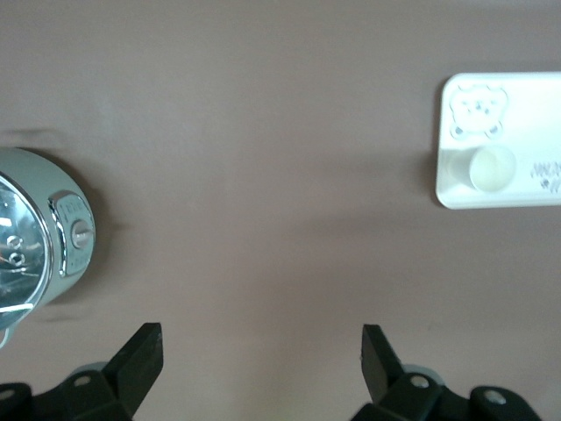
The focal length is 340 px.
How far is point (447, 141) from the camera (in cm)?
57.6
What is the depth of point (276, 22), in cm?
52.0
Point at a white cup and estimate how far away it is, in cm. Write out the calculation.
Position in the image: (486, 168)
Opposite edges: (483, 146), (483, 191)
Size in the image = 191 - 146 = 45 px
Actual size ~ 6.8 cm
Depth = focal length * actual size / size in the image = 340 * 6.8 / 45 = 51.4 cm
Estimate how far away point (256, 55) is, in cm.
52.7
